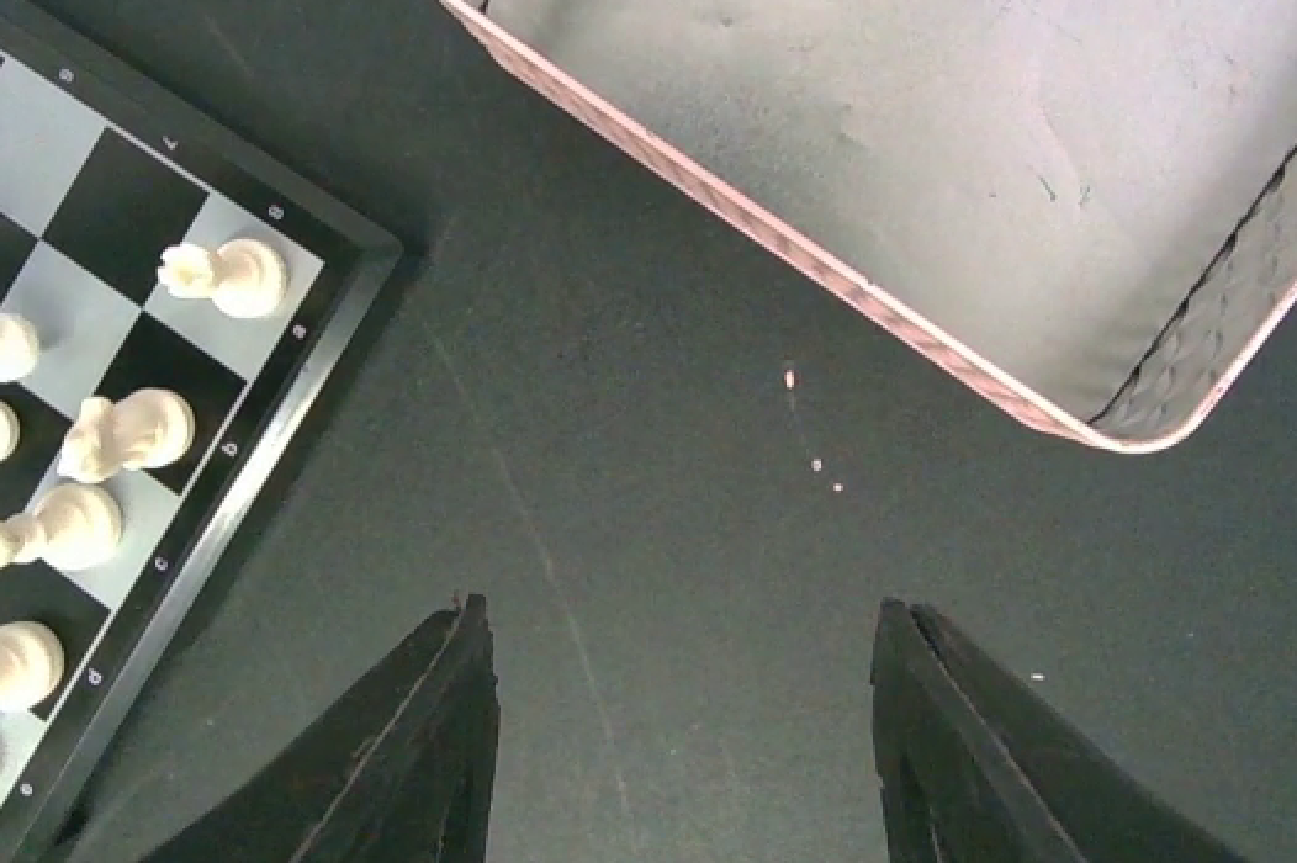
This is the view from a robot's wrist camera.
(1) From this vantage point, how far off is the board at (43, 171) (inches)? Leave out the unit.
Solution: 8.9
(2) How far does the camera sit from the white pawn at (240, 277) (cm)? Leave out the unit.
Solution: 20.8
